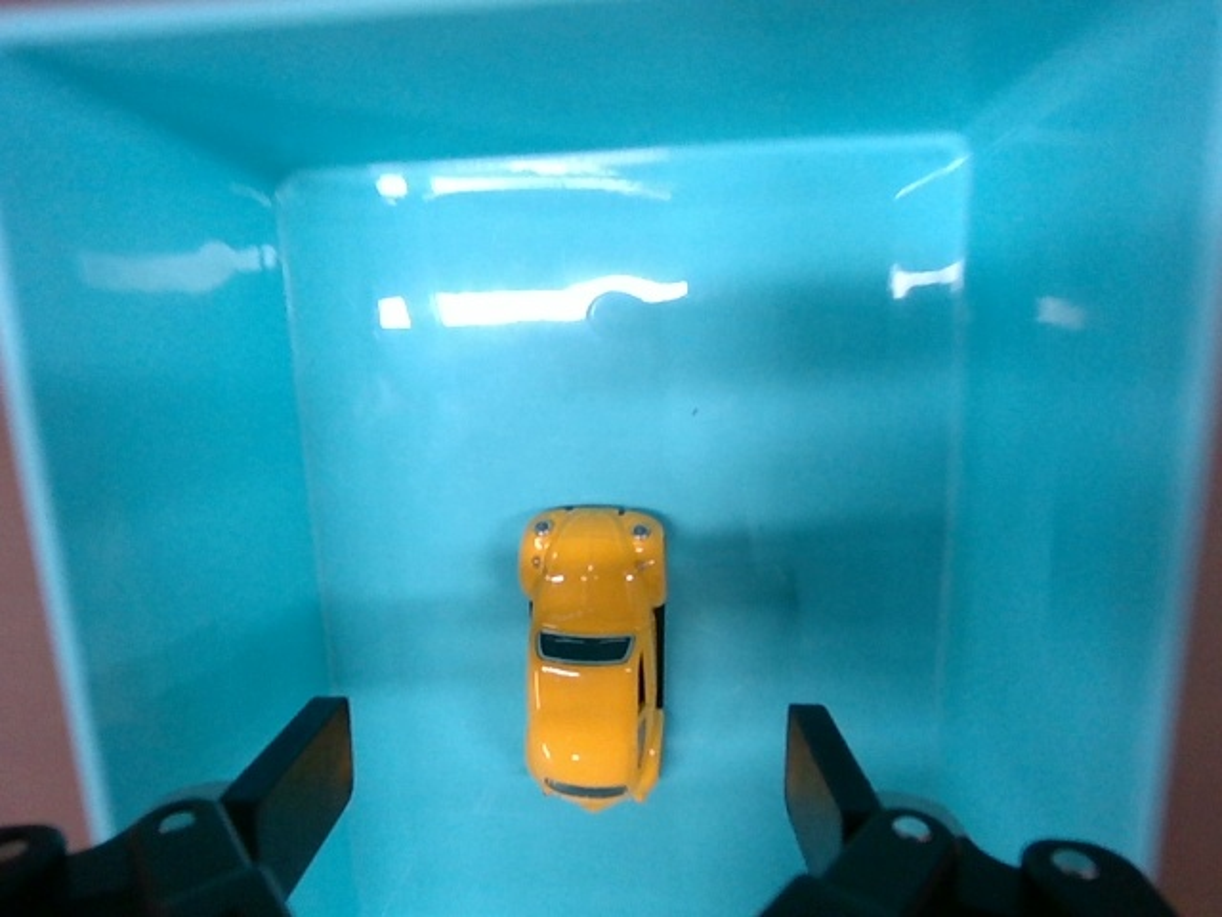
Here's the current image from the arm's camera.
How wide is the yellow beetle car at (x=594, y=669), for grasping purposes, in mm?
~42mm

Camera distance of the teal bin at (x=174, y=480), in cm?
~19.3cm

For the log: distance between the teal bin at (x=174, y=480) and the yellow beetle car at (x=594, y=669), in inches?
~5.0in

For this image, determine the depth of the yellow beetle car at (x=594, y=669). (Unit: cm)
~22.0cm

